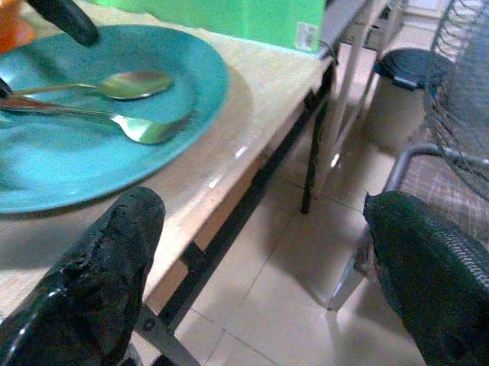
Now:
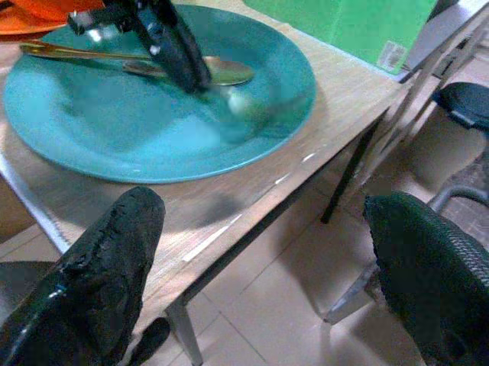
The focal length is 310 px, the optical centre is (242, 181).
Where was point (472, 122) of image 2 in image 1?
[415, 83]
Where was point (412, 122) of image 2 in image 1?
[363, 96]
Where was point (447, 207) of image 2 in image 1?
[409, 168]
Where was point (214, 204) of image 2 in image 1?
hidden
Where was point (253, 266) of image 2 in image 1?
[246, 275]
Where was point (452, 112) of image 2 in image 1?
[395, 79]
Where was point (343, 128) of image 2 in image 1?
[271, 115]
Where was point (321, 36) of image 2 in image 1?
[236, 34]
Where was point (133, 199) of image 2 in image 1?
on the gripper
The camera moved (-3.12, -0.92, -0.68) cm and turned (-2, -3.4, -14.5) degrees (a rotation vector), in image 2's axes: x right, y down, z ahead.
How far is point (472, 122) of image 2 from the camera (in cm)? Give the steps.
Match in image 1: (415, 83)
Lens distortion: small
Without the rotation = (415, 83) rotated by (2, 3.4, 14.5) degrees = (463, 118)
Parallax in x = 463 - 472 = -9 px, too small to triangulate
Depth ≈ 82.8 cm
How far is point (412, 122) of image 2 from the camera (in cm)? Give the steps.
Match in image 1: (363, 96)
Lens distortion: small
Without the rotation = (363, 96) rotated by (2, 3.4, 14.5) degrees = (405, 119)
Parallax in x = 405 - 412 = -7 px, too small to triangulate
Depth ≈ 102.8 cm
